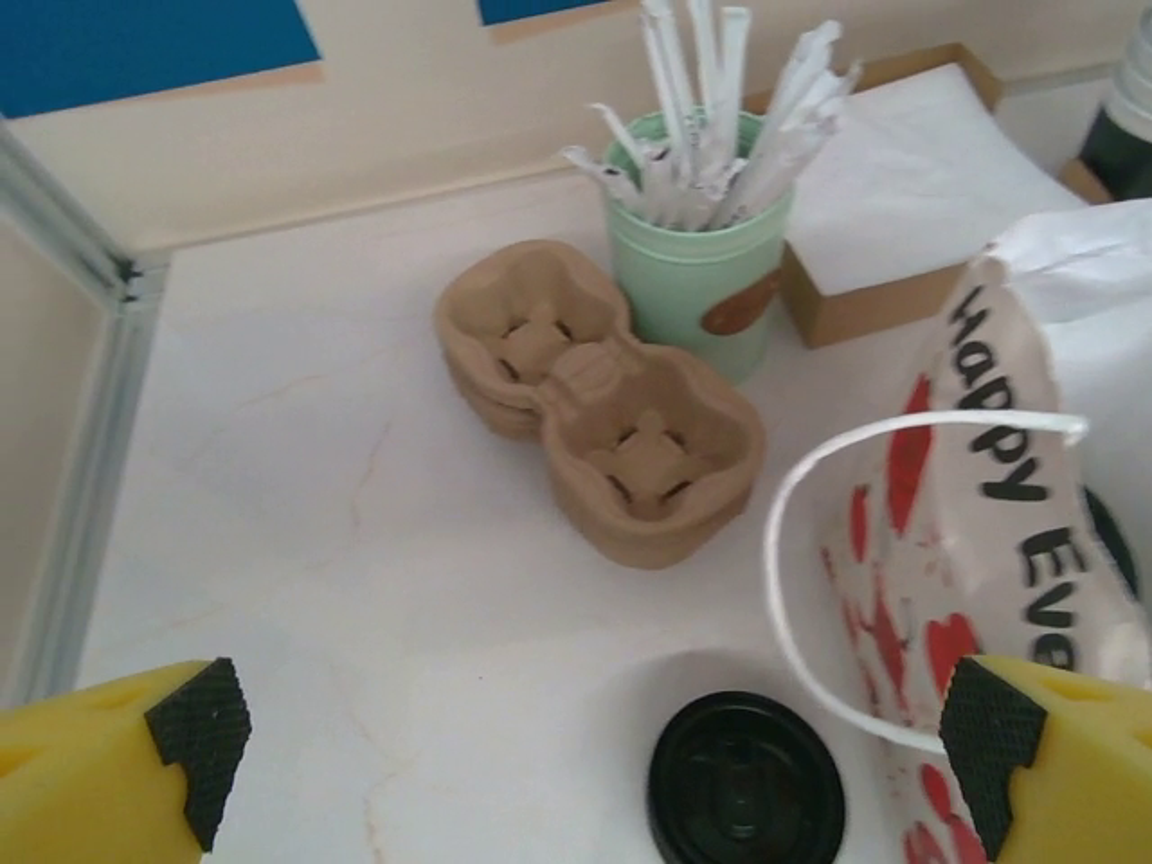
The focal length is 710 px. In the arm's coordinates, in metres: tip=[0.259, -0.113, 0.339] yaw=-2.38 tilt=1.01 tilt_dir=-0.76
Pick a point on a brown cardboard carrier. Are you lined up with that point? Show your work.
Brown cardboard carrier: pixel (654, 445)
Going straight down, the gripper lands at: (646, 816)
Offset right in the picture ~ 0.016 m
Offset up in the picture ~ 0.195 m
Picture right, in the arm's axes = (cos(yaw), sin(yaw)) = (cos(-2.38), sin(-2.38)) = (-0.724, -0.690)
Picture up, in the arm's axes = (-sin(yaw), cos(yaw)) = (0.690, -0.724)
Move = offset right * picture right + offset up * picture up = 0.016 * (-0.724, -0.690) + 0.195 * (0.690, -0.724) = (0.123, -0.152) m
Target = tip + move = (0.259, -0.113) + (0.123, -0.152) = (0.382, -0.265) m
Length of the move = sqrt(0.123**2 + (-0.152)**2) = 0.196 m
Lined up (within 0.02 m)? 0.196 >= 0.02, so no
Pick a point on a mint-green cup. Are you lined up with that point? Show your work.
Mint-green cup: pixel (697, 287)
Going straight down, the gripper lands at: (646, 816)
Offset right in the picture ~ 0.046 m
Offset up in the picture ~ 0.256 m
Picture right, in the arm's axes = (cos(yaw), sin(yaw)) = (cos(-2.38), sin(-2.38)) = (-0.724, -0.690)
Picture up, in the arm's axes = (-sin(yaw), cos(yaw)) = (0.690, -0.724)
Move = offset right * picture right + offset up * picture up = 0.046 * (-0.724, -0.690) + 0.256 * (0.690, -0.724) = (0.143, -0.217) m
Target = tip + move = (0.259, -0.113) + (0.143, -0.217) = (0.402, -0.330) m
Length of the move = sqrt(0.143**2 + (-0.217)**2) = 0.260 m
Lined up (within 0.02 m)? 0.260 >= 0.02, so no
